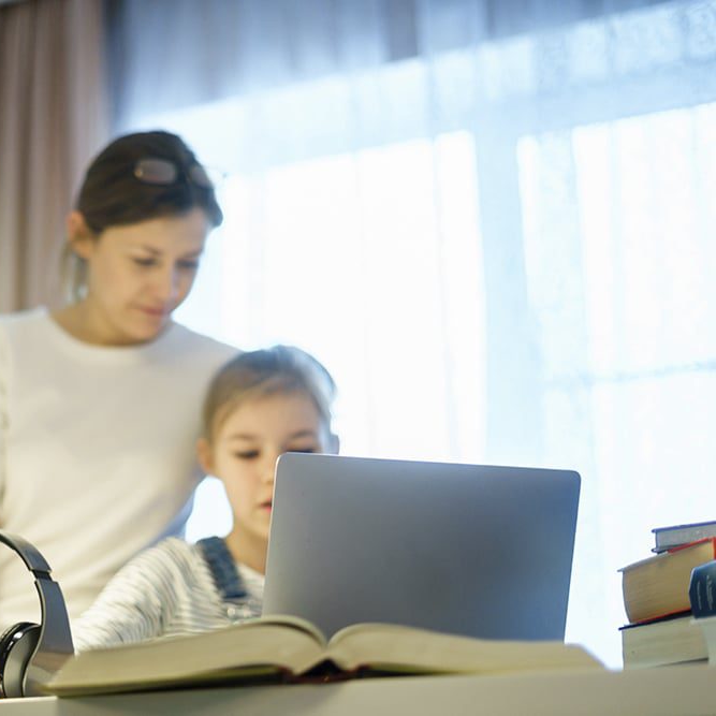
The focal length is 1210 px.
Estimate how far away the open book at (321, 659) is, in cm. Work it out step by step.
Edges: (44, 683), (592, 655)
Real size ≈ 30.7 cm
Size in pixels = √((592 − 44)² + (683 − 655)²) = 549 px
Depth = focal length × real size ÷ size in pixels = 1210 × 30.7 ÷ 549 = 67.7 cm
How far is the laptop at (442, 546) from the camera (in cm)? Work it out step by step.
Edges: (269, 540), (574, 560)
Real size ≈ 22.5 cm
Size in pixels = √((574 − 269)² + (560 − 540)²) = 306 px
Depth = focal length × real size ÷ size in pixels = 1210 × 22.5 ÷ 306 = 89.0 cm
